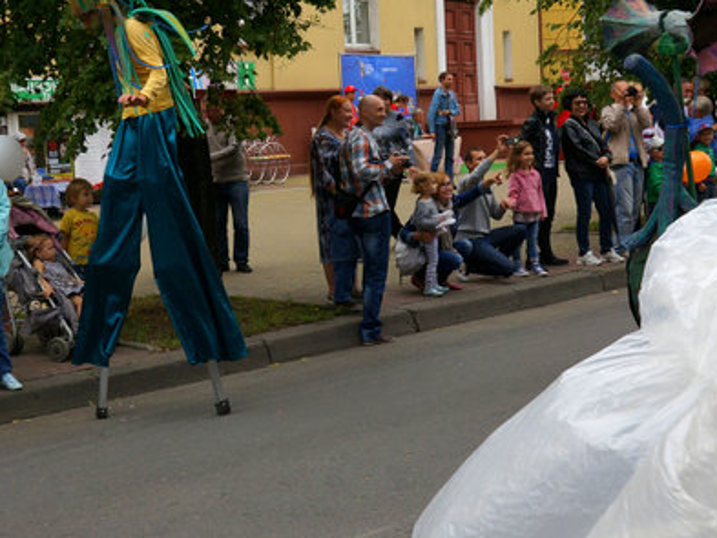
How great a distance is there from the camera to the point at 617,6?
296 inches

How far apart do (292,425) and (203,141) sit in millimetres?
4082

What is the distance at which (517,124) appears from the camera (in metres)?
29.1

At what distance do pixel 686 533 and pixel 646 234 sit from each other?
4235 mm

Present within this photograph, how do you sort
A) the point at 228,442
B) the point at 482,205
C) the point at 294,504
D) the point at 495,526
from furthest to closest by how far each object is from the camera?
the point at 482,205, the point at 228,442, the point at 294,504, the point at 495,526

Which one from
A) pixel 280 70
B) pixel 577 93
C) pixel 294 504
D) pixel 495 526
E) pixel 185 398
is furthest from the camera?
pixel 280 70

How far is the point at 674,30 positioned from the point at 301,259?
7.68 meters

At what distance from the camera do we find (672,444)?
2.70 m

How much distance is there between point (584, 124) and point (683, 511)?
1135 centimetres

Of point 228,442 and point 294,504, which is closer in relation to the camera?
point 294,504

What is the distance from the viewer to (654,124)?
45.5 ft

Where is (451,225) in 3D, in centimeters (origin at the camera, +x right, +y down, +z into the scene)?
(83, -39, 1198)

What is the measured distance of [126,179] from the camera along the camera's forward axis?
297 inches

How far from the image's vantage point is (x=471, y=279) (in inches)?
507

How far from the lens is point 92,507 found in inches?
232

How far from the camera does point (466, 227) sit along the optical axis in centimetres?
1250

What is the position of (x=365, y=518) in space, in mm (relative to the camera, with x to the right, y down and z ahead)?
(28, 1021, 5432)

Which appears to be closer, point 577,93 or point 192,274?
point 192,274

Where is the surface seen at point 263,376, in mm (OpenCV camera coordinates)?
(-663, 750, 9243)

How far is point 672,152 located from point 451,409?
1886 millimetres

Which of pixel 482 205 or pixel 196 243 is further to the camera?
pixel 482 205

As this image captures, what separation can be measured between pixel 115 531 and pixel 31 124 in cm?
1423

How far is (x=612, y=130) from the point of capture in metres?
13.6
